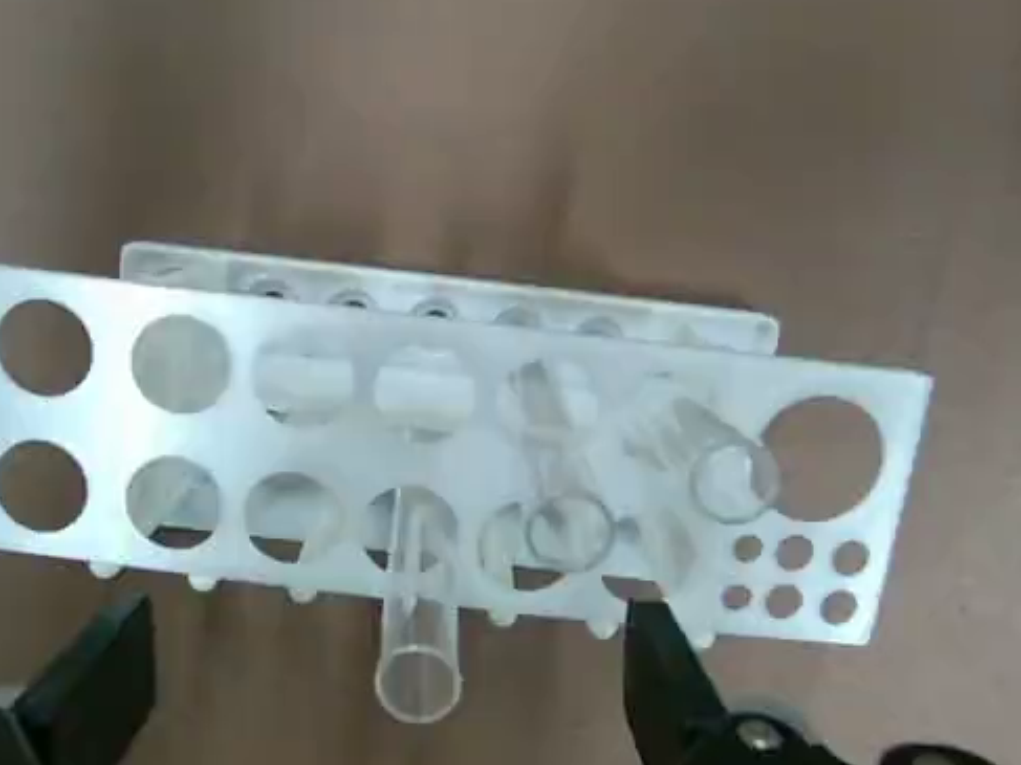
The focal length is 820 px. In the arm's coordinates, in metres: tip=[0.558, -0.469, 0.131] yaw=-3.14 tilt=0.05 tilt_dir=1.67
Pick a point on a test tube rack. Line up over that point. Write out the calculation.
Test tube rack: at (443, 445)
Spot straight below the gripper: (401, 560)
Error right in the image ≈ 0.009 m
Error up in the image ≈ 0.023 m
Image right, in the arm's axes = (cos(yaw), sin(yaw)) = (cos(-3.14), sin(-3.14)) = (-1.000, -0.002)
Image up, in the arm's axes = (-sin(yaw), cos(yaw)) = (0.002, -1.000)
Move = error right × image right + error up × image up = 0.009 × (-1.000, -0.002) + 0.023 × (0.002, -1.000) = (-0.009, -0.023) m
Goal = tip + move = (0.558, -0.469) + (-0.009, -0.023) = (0.549, -0.492) m
Distance to move = √((-0.009)² + (-0.023)²) = 0.025 m
Already lined up (within 0.02 m)? 0.025 ≥ 0.02, so no
